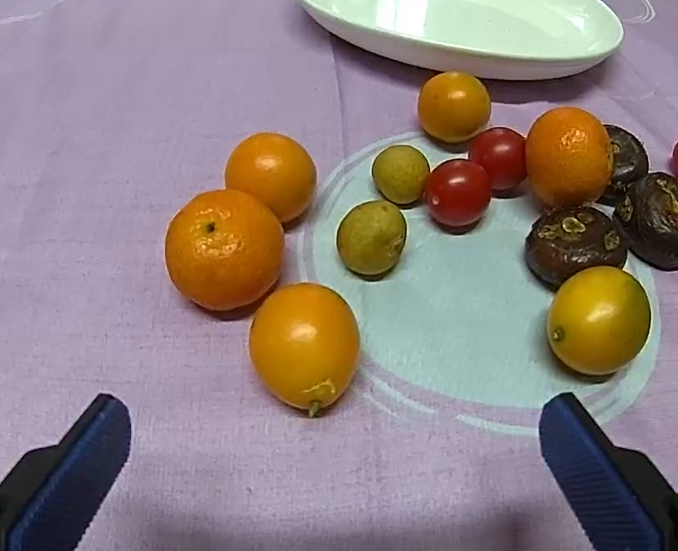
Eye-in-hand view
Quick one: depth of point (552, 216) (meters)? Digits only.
0.197

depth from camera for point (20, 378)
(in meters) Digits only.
0.162

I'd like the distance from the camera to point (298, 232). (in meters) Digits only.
0.211

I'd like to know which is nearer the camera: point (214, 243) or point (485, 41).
point (214, 243)

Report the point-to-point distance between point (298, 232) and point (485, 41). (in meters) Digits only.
0.221

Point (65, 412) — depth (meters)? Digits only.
0.156

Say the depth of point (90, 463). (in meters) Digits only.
0.089

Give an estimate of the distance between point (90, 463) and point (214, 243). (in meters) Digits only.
0.092

